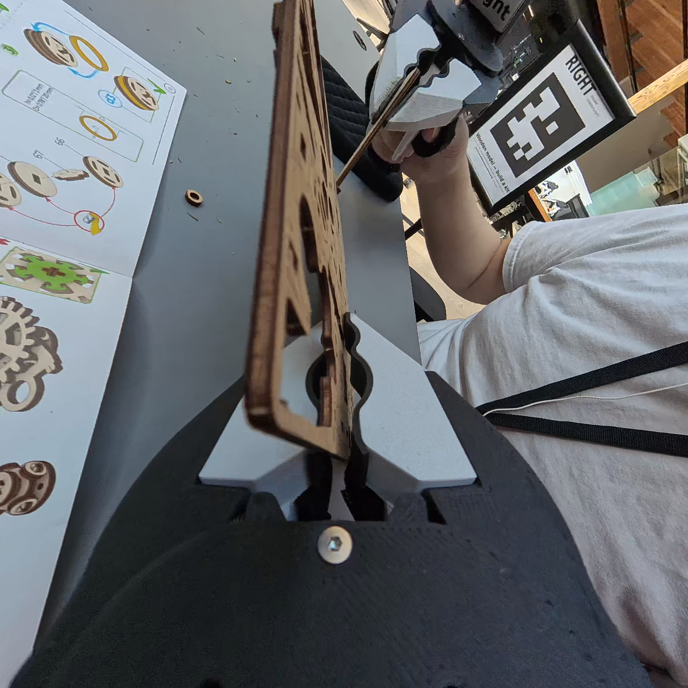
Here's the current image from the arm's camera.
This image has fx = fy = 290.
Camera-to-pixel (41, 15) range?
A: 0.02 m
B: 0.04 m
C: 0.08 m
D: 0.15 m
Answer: D
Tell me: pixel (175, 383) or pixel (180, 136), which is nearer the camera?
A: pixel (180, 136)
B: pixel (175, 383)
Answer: B
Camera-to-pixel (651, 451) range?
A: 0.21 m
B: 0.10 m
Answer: A
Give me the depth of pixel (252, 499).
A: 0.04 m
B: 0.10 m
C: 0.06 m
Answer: C
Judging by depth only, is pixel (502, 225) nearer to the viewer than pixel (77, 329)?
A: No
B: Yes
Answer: A
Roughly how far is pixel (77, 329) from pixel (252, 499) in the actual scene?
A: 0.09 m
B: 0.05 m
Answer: A
